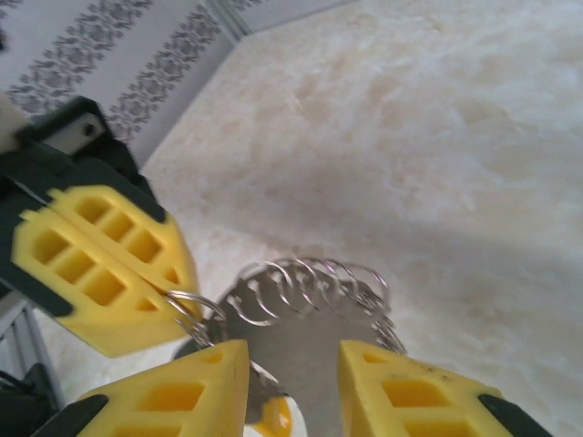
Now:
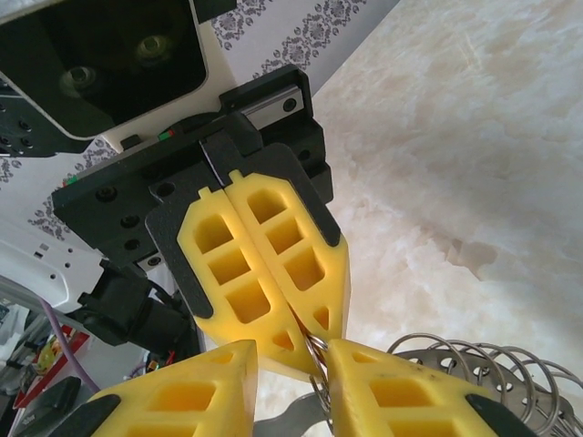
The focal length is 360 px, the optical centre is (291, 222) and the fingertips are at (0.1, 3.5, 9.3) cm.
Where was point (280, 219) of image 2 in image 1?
[110, 216]
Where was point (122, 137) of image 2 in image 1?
out of view
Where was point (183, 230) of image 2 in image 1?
[15, 251]
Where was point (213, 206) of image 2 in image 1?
[41, 223]
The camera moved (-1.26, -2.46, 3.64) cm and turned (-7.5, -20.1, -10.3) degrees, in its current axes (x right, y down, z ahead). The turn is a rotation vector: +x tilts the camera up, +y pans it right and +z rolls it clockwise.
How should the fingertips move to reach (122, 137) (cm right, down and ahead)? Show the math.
Same point in image 1: out of view, so can't triangulate
Depth ≈ 13.2 cm
Right of the camera = (x − centre x) × depth ÷ focal length = (122 − 291) × 13.2 ÷ 360 = -6.2 cm
Down from the camera = (y − centre y) × depth ÷ focal length = (137 − 222) × 13.2 ÷ 360 = -3.1 cm
From the fingertips = (right, down, depth) − fingertips = (-6.2, -3.1, 13.2) − (0.1, 3.5, 9.3) = (-6.3, -6.6, 3.9) cm
Between the fingers? no
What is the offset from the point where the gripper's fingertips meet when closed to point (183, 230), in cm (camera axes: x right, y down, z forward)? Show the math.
Same point in image 1: (15, 251)
Lens distortion: small
Without the rotation = (15, 251) rotated by (7.5, 20.1, 10.3) degrees = (180, 171)
Parallax in y = 171 − 230 = -59 px
Pixels from centre = 171 − 222 = -51 px
Depth = (focal length × move down − pixels from centre × move ahead) ÷ parallax = (360 × (-2.46) − (-51) × 3.64) ÷ (-59) = (-885.6 − (-185.64)) ÷ (-59) = -699.96 ÷ (-59) = 11.9 cm
Right of the camera = (x − centre x) × depth ÷ focal length = (183 − 291) × 11.9 ÷ 360 = -3.6 cm
Down from the camera = (y − centre y) × depth ÷ focal length = (230 − 222) × 11.9 ÷ 360 = 0.3 cm
From the fingertips = (right, down, depth) − fingertips = (-3.6, 0.3, 11.9) − (0.1, 3.5, 9.3) = (-3.7, -3.2, 2.6) cm
Between the fingers? no
